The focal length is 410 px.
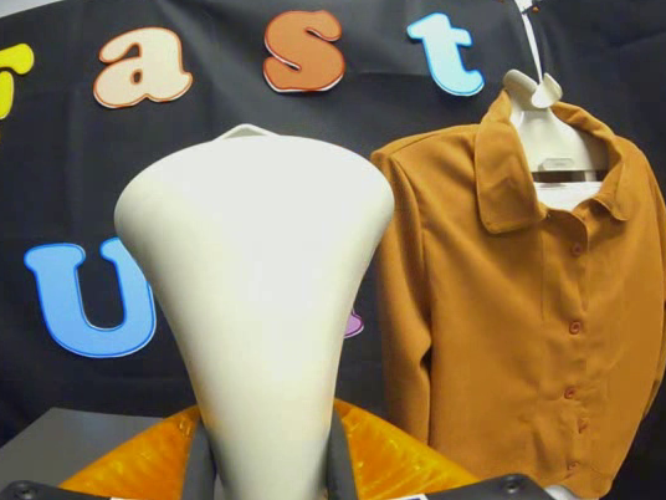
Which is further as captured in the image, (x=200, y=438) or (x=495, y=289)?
(x=495, y=289)

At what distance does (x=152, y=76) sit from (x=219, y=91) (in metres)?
0.170

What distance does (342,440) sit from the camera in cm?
10.9

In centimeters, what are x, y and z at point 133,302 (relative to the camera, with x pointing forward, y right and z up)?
(81.6, -43.5, -14.0)

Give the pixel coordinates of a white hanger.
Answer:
[546, 137]

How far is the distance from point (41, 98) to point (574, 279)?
1.116 meters

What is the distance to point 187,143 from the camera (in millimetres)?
832

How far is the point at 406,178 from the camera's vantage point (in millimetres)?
389

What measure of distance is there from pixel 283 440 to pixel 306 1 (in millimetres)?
1095

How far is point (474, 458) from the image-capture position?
0.389 meters

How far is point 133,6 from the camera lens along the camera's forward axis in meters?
0.767

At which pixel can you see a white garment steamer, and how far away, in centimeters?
(257, 312), 10.9 centimeters

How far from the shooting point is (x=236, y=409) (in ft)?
0.347

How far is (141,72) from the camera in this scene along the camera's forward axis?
2.591 ft

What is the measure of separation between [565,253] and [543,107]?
0.190 m

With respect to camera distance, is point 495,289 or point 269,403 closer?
point 269,403

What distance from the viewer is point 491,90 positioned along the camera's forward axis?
989 mm

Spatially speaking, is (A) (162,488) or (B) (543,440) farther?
(B) (543,440)

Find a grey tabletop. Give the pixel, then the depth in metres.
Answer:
(40, 460), 0.351 metres

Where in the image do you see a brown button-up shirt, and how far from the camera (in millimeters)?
(536, 312), 399 millimeters

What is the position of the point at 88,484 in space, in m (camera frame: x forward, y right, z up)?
(0.069, -0.055, -0.067)
